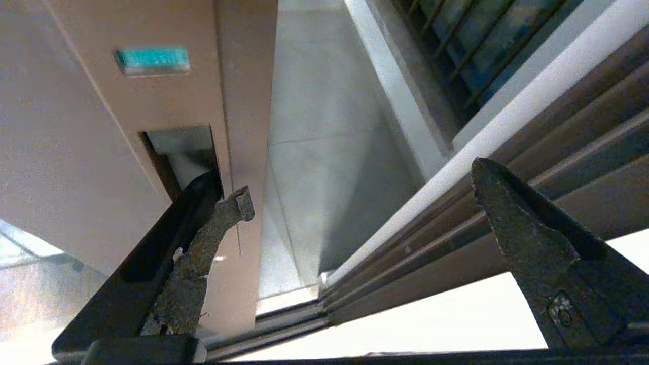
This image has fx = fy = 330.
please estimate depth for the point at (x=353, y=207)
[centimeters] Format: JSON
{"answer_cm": 131.1}
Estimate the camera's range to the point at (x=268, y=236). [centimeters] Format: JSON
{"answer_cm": 119.2}
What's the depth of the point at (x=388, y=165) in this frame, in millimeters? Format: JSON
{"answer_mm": 1421}
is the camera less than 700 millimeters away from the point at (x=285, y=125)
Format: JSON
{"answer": false}
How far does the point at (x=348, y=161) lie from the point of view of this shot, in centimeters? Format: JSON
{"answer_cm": 138.4}
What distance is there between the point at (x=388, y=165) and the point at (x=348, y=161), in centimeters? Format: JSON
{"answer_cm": 18.2}
